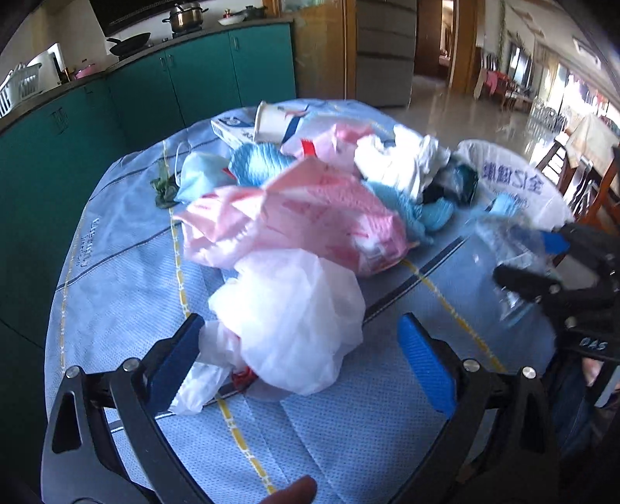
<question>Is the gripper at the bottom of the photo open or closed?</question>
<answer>Open</answer>
<question>Now find how far the spot at (x=411, y=370) is from the blue cloth at (x=128, y=271). Use cm. Roughly is fine. Number only.</question>
<answer>26</answer>
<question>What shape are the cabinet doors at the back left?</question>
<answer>Rectangular</answer>
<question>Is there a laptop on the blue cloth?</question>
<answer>No</answer>
<question>How far from the camera would you say the spot at (x=202, y=175) is in cm? Roughly is fine. Number only.</question>
<answer>21</answer>
<question>what is distance between the spot at (x=202, y=175) and the spot at (x=233, y=130)
Use cm. Roughly is fine. Number only.</question>
<answer>15</answer>
<question>What's the extra depth of the paper cup at (x=271, y=122) beyond the spot at (x=315, y=177) in cm? Roughly is fine. Number only.</question>
<answer>14</answer>
